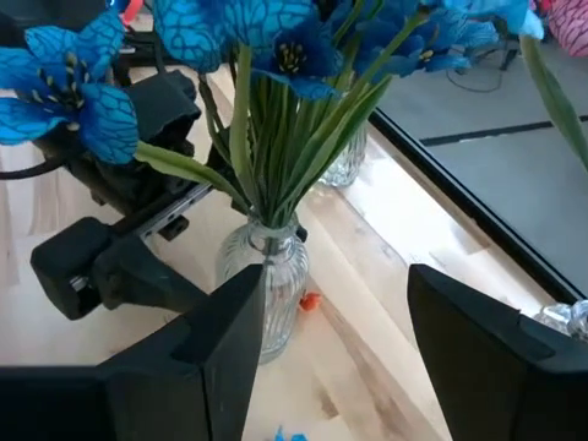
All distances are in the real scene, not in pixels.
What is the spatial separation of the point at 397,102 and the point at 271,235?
8.511 feet

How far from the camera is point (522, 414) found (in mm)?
59

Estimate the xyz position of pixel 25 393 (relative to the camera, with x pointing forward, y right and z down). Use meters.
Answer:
(0.034, -0.023, 0.015)

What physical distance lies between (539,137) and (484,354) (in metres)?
3.123

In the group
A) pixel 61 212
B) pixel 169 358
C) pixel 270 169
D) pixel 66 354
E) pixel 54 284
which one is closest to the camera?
pixel 169 358

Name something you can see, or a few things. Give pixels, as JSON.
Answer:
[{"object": "blue flowers", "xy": [273, 49]}]

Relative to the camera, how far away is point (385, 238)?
1.403 ft

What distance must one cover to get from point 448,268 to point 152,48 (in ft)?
1.656

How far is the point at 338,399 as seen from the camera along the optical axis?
297 mm

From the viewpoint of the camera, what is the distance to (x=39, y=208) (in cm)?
36.6

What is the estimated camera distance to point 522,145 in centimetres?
252.0

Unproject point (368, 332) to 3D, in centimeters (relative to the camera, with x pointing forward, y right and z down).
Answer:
(34.2, 6.4, 9.7)

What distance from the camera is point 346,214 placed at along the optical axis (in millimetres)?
442

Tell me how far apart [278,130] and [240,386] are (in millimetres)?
110

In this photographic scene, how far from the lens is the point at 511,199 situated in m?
2.079

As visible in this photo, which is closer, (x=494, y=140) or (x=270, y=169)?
(x=270, y=169)

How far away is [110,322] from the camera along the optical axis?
305 millimetres

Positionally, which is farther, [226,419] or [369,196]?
[369,196]
